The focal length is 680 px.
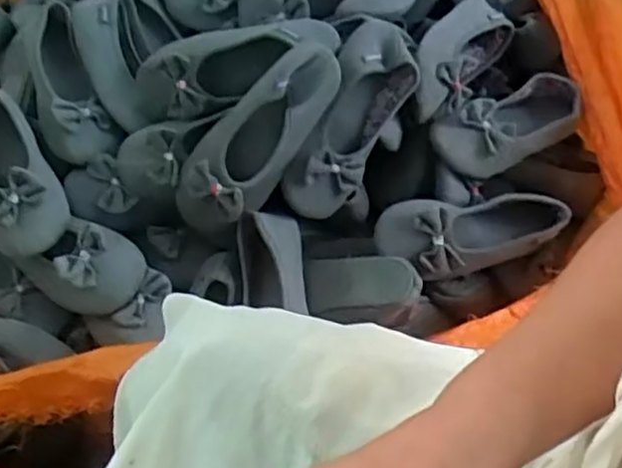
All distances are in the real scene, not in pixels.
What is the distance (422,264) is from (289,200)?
0.171m

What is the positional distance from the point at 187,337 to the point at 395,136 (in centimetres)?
47.8

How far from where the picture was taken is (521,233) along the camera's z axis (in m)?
0.811

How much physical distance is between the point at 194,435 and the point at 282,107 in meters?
0.412

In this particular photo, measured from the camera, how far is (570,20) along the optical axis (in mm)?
925

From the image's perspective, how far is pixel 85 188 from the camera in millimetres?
831

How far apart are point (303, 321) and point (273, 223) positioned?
311 millimetres

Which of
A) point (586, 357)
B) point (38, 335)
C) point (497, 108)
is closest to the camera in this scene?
point (586, 357)

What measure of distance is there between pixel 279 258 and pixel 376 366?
329 mm

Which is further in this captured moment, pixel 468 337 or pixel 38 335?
pixel 38 335

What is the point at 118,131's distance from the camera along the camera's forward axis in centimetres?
85.4

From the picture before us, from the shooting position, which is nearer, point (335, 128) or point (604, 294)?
point (604, 294)

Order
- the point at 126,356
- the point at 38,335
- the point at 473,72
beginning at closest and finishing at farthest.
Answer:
the point at 126,356, the point at 38,335, the point at 473,72

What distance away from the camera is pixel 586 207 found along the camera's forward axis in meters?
0.913

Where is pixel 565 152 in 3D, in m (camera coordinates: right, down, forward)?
(0.359, -0.114, 0.965)

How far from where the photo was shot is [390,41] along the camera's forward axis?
33.05 inches

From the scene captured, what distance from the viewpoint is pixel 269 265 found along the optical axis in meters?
0.763

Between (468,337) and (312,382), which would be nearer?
(312,382)

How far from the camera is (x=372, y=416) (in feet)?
1.410

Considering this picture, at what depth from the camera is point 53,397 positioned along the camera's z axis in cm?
61.4

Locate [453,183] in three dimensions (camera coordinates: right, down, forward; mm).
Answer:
(181, -64, 870)

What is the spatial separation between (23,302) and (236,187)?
296 mm

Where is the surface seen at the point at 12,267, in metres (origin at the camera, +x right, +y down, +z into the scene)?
(-0.367, 0.041, 0.827)
